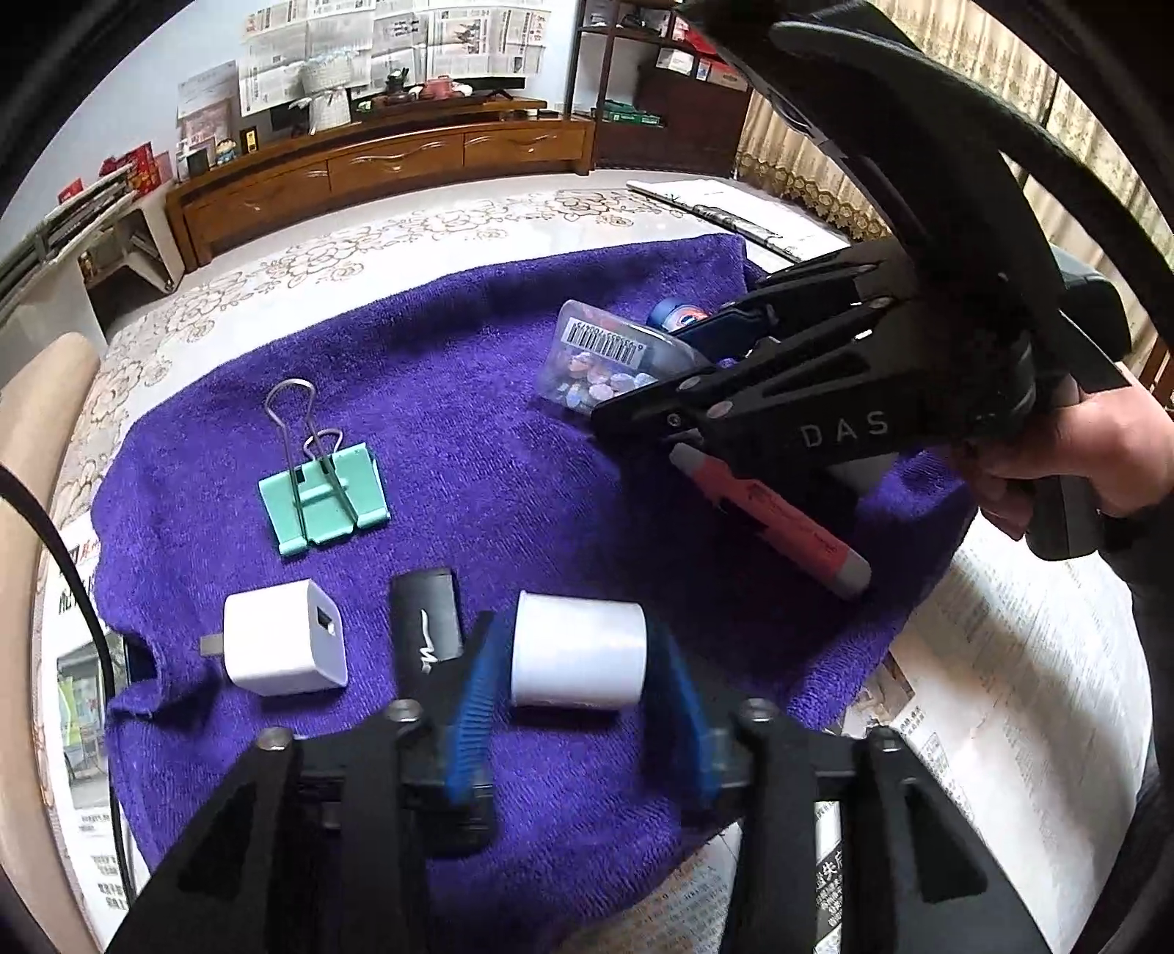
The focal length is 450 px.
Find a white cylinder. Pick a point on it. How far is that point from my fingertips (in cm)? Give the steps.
Where the fingertips would meet: at (579, 628), depth ≈ 13.1 cm
White cylinder: at (580, 654), depth ≈ 9.8 cm
Ahead = object depth − fingertip depth = 9.8 − 13.1 = -3.3 cm
Right of the fingertips ≈ 0.0 cm
Down from the fingertips ≈ -0.3 cm
Total distance = √(ahead² + right² + down²) = √((-3.3)² + 0.0² + (-0.3)²) = 3.3 cm
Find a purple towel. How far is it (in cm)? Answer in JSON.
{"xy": [499, 492], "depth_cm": 15.0}
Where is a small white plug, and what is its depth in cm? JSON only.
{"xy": [279, 643], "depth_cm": 8.9}
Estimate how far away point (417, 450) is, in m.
0.157
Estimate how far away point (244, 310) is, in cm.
21.8
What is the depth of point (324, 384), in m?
0.158
